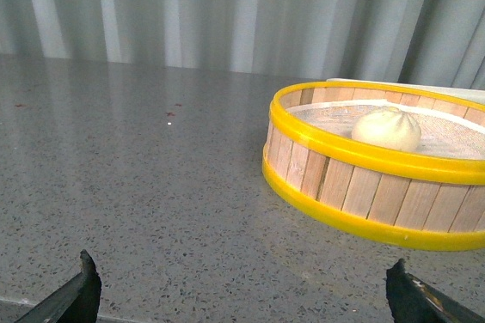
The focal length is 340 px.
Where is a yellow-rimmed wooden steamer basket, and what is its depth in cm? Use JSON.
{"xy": [365, 189], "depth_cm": 23.1}
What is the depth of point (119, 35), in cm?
73.2
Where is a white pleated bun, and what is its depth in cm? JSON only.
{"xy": [387, 127], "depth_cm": 29.5}
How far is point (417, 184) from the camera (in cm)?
21.5
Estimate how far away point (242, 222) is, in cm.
25.4
